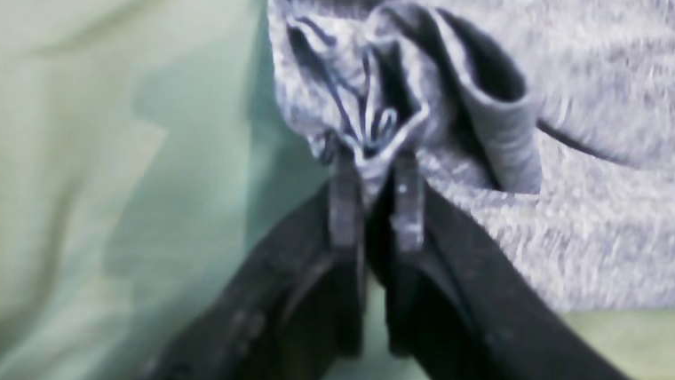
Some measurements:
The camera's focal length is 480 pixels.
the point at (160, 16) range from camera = 0.172 metres
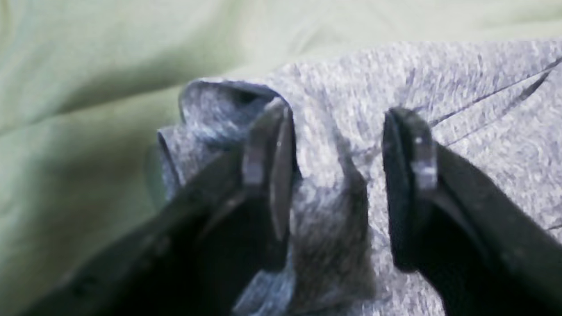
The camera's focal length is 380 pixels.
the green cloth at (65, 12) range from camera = 0.157 metres
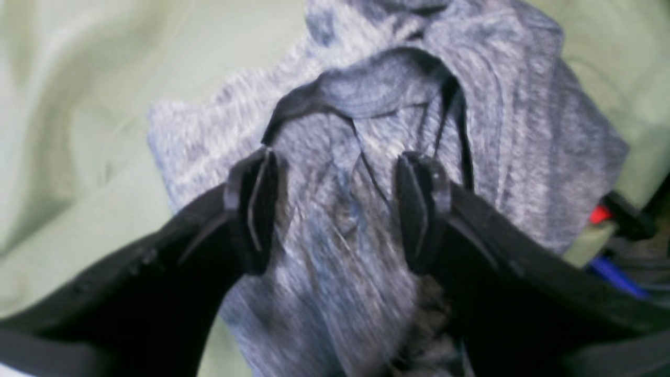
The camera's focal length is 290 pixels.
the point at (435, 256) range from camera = 0.084 metres
